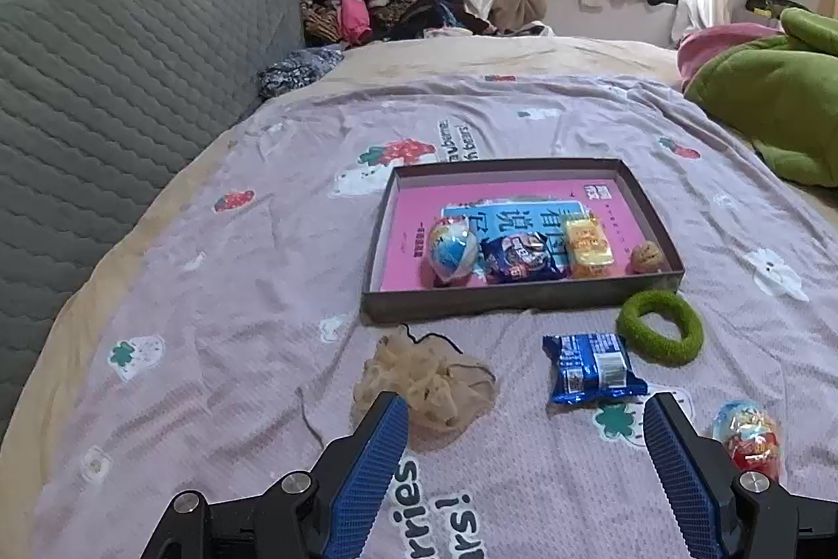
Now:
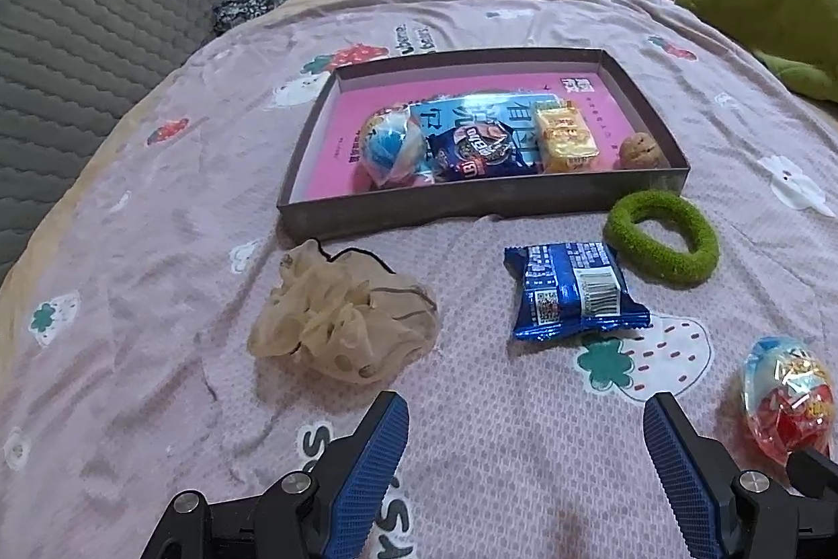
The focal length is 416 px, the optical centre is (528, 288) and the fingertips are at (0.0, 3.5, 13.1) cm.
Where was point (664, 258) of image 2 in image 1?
[660, 345]
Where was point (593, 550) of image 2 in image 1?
[605, 542]
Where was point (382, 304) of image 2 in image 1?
[458, 375]
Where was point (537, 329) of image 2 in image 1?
[567, 396]
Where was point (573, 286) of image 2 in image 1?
[593, 366]
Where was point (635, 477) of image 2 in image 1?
[634, 496]
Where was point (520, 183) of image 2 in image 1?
[554, 286]
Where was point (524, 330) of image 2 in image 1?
[559, 396]
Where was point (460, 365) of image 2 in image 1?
[513, 420]
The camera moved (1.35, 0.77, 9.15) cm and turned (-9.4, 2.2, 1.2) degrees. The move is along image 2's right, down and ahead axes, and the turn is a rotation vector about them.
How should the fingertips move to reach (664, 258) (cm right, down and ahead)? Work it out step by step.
In image 1: (660, 345)
Lens distortion: too large to triangulate
Depth ≈ 23.8 cm
Right of the camera ≈ 8.1 cm
Down from the camera ≈ -1.8 cm
Offset = (right, down, depth) - fingertips = (8.1, -1.8, 23.8) - (0.0, 3.5, 13.1) = (8.1, -5.3, 10.7) cm
Between the fingers? no
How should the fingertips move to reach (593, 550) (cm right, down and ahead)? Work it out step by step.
In image 1: (605, 542)
Lens distortion: too large to triangulate
Depth ≈ 14.3 cm
Right of the camera ≈ 2.6 cm
Down from the camera ≈ 10.6 cm
Offset = (right, down, depth) - fingertips = (2.6, 10.6, 14.3) - (0.0, 3.5, 13.1) = (2.6, 7.1, 1.2) cm
Between the fingers? no
